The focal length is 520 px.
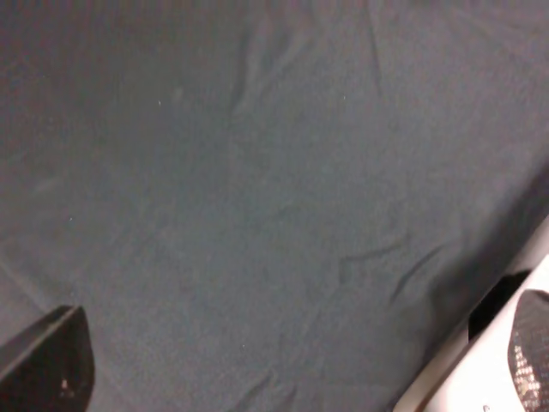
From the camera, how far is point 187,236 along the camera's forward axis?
16.03 inches

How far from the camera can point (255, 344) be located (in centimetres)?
38.0

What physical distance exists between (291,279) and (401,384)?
105 mm

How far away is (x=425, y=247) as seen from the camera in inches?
15.33

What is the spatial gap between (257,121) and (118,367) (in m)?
0.217

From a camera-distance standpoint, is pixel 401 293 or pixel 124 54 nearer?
pixel 401 293

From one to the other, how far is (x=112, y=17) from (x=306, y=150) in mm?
215

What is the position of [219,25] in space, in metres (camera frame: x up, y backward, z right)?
(0.156, -0.460, -0.048)

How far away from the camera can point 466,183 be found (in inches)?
15.80

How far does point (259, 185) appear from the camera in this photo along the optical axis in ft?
1.360

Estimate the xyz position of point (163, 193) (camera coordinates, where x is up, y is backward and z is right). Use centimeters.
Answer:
(0.8, -41.9, -8.8)

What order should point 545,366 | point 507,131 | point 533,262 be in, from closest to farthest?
point 545,366 < point 533,262 < point 507,131

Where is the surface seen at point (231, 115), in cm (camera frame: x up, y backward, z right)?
(7.3, -43.4, -3.5)

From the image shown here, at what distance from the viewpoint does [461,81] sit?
1.395 feet

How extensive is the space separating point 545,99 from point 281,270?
24.8 centimetres

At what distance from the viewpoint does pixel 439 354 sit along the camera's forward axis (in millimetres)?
366

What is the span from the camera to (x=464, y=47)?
43.3 centimetres

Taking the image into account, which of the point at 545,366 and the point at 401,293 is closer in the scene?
the point at 545,366

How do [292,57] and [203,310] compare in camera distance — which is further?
[292,57]

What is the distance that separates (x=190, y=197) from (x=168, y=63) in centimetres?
12.3

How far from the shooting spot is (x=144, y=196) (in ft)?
1.377

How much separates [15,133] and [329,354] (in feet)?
1.036

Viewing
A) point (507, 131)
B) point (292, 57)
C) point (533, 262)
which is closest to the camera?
point (533, 262)
